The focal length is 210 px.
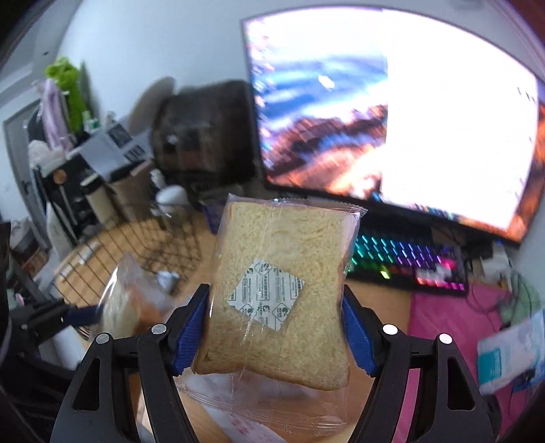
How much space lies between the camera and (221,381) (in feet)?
0.713

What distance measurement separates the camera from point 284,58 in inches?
9.24

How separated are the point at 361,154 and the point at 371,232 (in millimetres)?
159

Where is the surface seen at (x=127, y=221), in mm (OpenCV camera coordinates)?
(-462, -24, 558)

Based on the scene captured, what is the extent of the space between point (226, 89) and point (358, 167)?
13.20 inches

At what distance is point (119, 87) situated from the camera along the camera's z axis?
1.958ft

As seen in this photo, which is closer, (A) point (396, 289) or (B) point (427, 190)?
(B) point (427, 190)

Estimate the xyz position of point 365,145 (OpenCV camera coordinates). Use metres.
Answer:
(0.137, -0.123, 0.269)

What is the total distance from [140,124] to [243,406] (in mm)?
679

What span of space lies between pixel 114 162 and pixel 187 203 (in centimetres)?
34.4

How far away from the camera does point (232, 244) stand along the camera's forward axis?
121 mm

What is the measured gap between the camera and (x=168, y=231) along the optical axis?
491mm

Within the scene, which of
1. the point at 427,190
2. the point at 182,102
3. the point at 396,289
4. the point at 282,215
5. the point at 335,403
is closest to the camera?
the point at 282,215

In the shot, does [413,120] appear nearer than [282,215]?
No

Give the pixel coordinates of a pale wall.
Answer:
(153, 44)

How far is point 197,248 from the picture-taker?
43.5 centimetres

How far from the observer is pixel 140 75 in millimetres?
525

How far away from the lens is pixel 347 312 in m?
0.092
